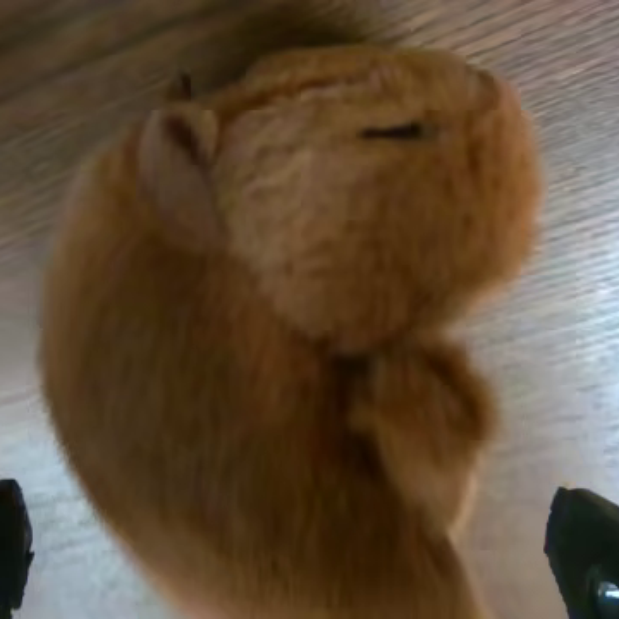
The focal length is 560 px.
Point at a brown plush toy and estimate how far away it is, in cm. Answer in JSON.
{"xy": [298, 224], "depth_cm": 7.8}
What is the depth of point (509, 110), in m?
0.081
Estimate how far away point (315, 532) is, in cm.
8.8
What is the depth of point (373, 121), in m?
0.077
